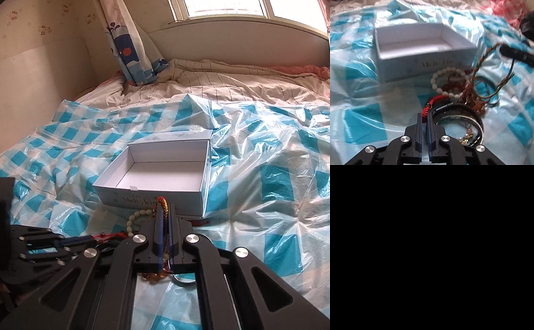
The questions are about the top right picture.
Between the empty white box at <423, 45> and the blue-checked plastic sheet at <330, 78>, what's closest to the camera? the blue-checked plastic sheet
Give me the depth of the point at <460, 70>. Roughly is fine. around 8 inches
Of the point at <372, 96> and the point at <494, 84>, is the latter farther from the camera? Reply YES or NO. YES
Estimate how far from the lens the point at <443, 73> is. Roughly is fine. around 8 inches
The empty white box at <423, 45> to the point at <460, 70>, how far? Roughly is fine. around 5 inches
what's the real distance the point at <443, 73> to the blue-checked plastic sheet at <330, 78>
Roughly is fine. around 8 inches
